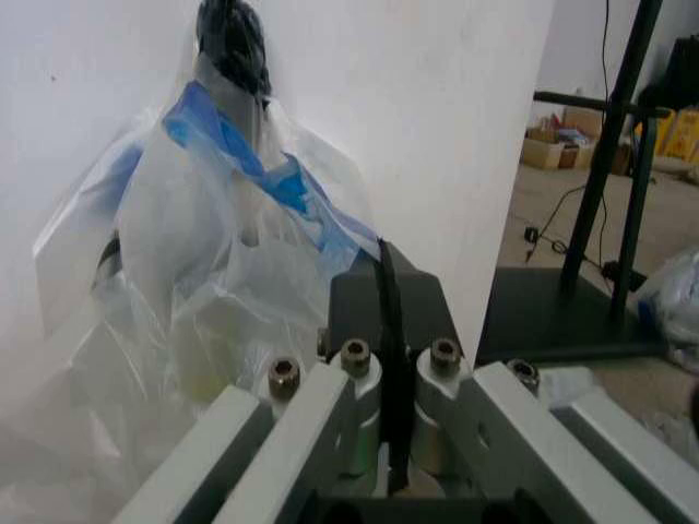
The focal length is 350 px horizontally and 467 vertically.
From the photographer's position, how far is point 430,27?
1.438ft

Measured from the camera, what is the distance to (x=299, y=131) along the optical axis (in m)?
0.36

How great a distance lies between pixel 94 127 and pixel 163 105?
0.175 feet

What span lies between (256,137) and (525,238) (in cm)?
187.2

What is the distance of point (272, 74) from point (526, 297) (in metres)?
1.20

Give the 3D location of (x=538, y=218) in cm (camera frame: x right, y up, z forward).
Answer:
(114.9, 20.4, 214.2)

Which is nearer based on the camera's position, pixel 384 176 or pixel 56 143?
pixel 56 143

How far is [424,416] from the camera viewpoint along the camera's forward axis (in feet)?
0.29

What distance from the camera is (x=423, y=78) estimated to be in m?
0.45

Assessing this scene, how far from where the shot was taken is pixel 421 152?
48.7cm

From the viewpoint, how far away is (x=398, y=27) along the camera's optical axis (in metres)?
0.41

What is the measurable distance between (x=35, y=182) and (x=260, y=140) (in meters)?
0.17

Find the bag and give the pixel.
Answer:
(218, 284)

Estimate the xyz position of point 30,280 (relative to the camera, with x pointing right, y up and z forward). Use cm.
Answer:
(-26.0, -1.0, 28.6)

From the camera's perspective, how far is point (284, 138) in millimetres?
345

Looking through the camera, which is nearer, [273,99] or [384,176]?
[273,99]

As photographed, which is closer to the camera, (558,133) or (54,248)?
(54,248)

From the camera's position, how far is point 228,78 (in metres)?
0.30
